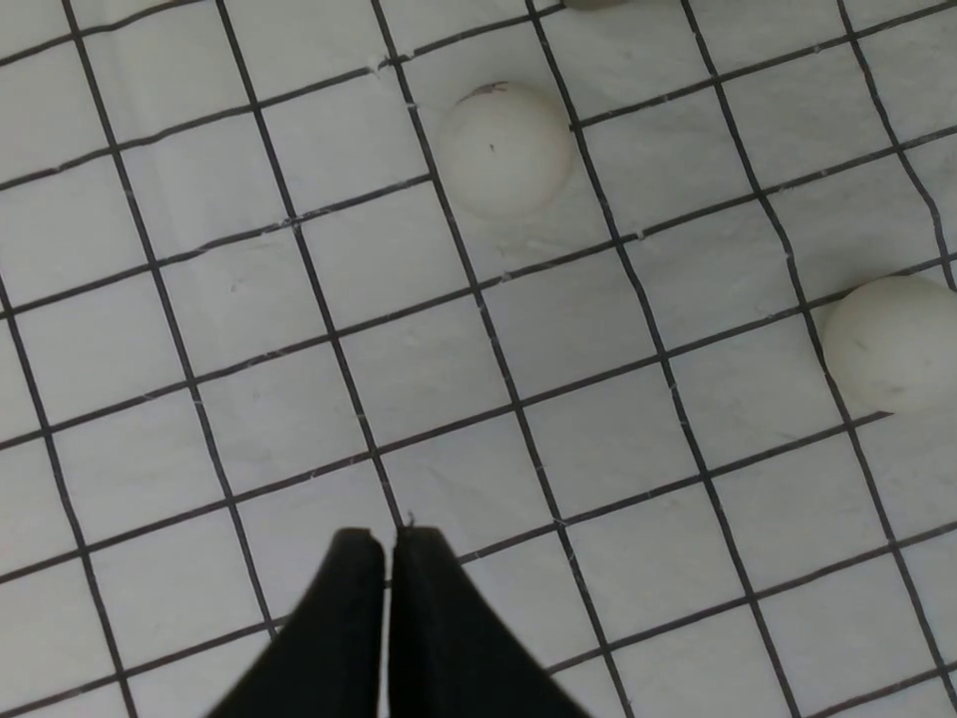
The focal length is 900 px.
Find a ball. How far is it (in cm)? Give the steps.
Location: (898, 337)
Endpoints: (880, 279), (922, 408)
Apparent span = √((922 − 880)² + (408 − 279)²) = 136 px
Physical span ≈ 3.8 cm
Depth = focal length × physical span / apparent span = 900 × 3.8 / 136 = 25.1 cm
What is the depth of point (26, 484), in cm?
27.9
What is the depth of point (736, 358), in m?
0.283
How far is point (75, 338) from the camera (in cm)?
28.3
